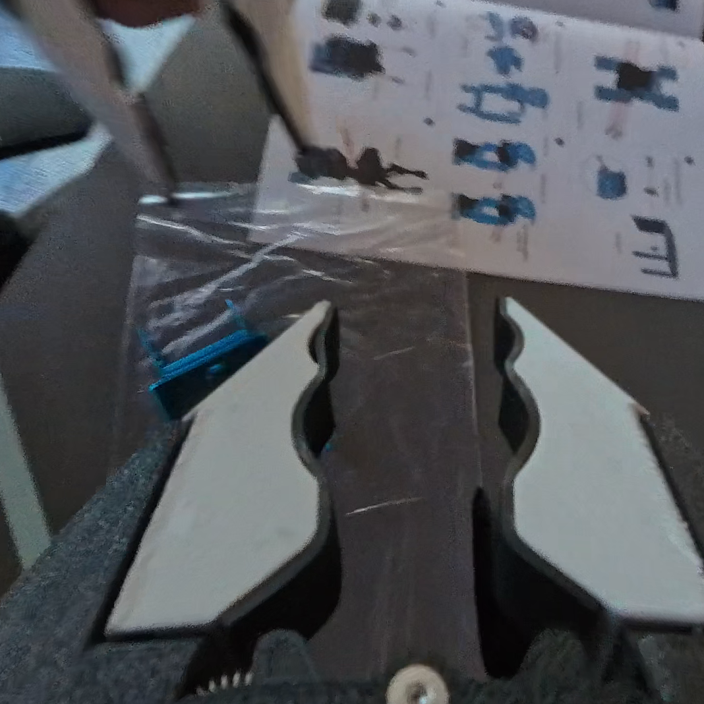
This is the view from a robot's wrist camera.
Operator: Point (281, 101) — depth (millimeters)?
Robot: The z-distance from the camera to point (281, 101) is 189 mm.
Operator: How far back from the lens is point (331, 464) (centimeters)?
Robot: Measured from the camera, point (331, 464) is 26.3 cm away.
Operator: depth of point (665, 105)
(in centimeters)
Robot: Seen from the camera, point (665, 105) lies at a depth of 33.7 cm.
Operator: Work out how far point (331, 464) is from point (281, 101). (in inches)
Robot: The estimated distance from point (281, 101) to point (331, 464) is 6.3 in.
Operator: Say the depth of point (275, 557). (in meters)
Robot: The distance from the camera to point (275, 557) is 0.071 m.
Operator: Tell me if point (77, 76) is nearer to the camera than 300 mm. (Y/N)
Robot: Y
